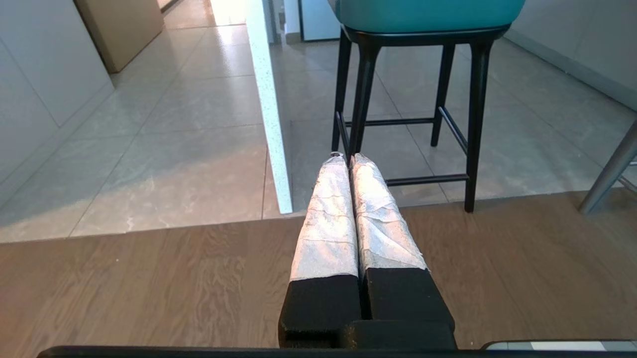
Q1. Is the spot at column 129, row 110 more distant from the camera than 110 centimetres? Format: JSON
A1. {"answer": true}

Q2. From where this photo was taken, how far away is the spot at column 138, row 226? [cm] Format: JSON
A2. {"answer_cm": 103.9}

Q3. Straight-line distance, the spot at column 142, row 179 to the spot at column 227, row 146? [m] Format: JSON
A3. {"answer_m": 0.351}

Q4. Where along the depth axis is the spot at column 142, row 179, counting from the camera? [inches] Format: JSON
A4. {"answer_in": 48.2}

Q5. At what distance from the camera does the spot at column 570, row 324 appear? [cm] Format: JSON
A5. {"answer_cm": 75.6}

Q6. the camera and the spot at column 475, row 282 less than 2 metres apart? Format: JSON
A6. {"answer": true}

